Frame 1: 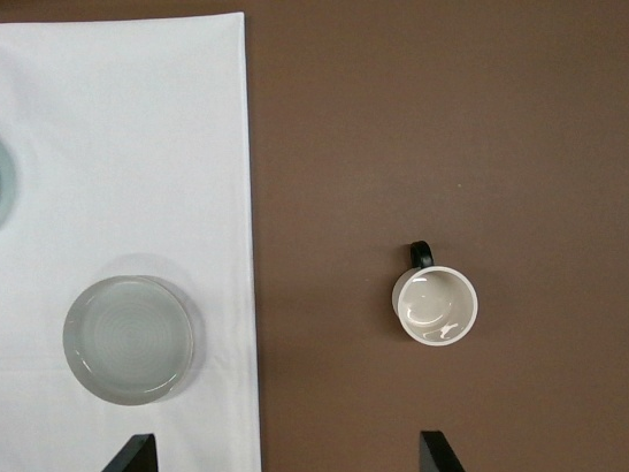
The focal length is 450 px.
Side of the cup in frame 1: right.
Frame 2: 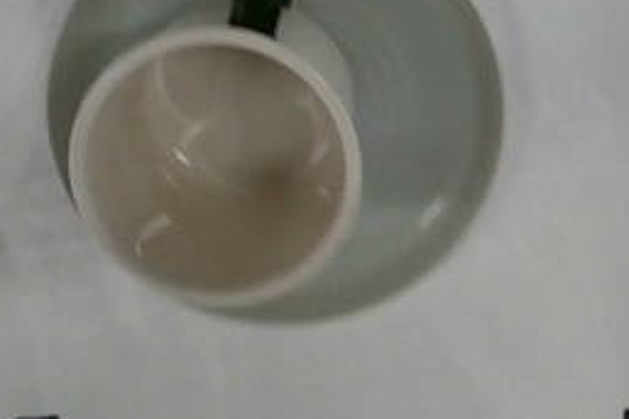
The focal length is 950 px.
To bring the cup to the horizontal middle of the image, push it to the right.
